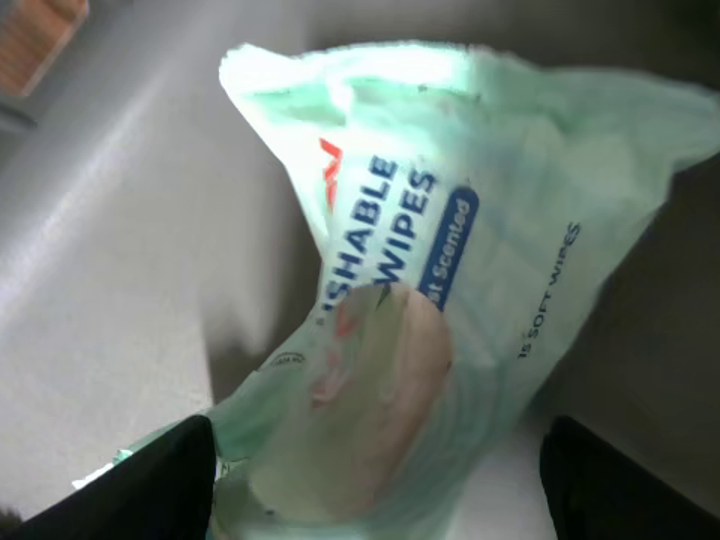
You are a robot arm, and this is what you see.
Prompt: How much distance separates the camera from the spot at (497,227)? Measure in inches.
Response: Approximately 3.4 in

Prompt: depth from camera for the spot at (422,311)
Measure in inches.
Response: Approximately 3.3 in

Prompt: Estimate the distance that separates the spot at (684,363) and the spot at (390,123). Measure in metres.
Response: Approximately 0.079 m

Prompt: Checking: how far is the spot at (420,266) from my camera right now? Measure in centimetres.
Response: Approximately 8.7 cm

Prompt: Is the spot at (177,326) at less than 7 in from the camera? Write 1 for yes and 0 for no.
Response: 1

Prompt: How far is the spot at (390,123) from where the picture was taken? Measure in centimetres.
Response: Approximately 8.9 cm

